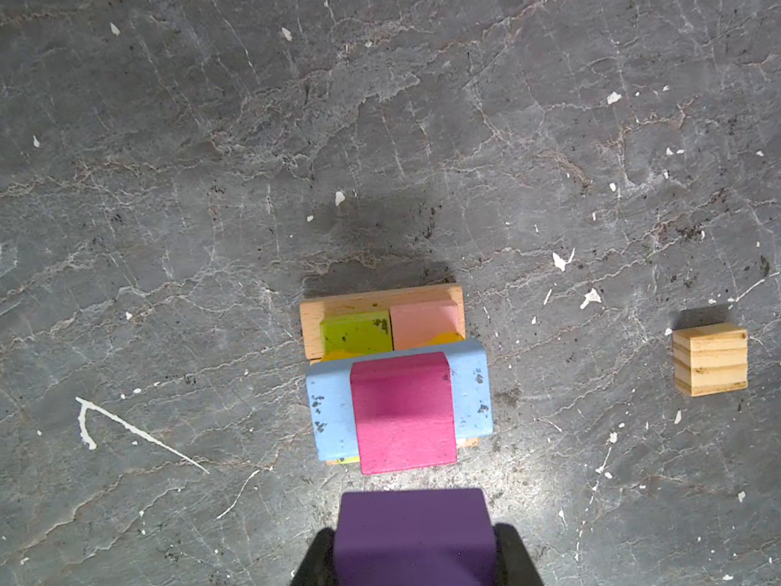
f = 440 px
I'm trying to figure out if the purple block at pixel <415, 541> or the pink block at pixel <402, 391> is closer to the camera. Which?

the purple block

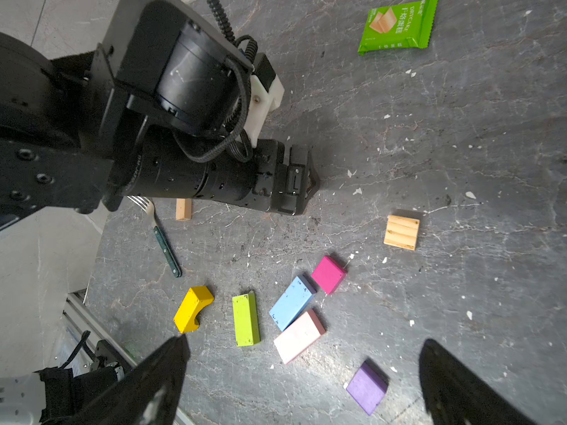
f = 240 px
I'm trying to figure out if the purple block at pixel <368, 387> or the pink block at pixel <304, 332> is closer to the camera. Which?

the purple block

